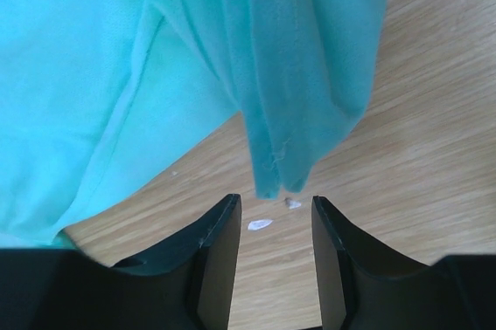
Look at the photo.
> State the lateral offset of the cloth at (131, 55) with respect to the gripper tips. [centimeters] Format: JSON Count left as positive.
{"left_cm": 7.5}
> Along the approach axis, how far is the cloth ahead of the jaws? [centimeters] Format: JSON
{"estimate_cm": 7.4}
